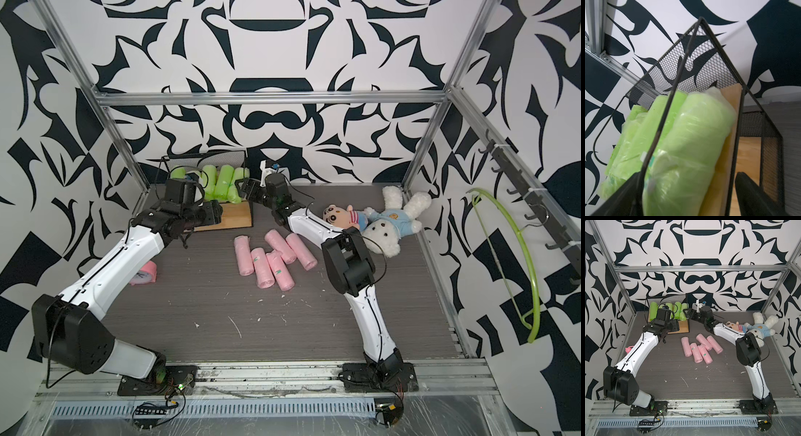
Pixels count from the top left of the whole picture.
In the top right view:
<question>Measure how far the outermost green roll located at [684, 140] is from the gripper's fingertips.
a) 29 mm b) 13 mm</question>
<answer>a) 29 mm</answer>
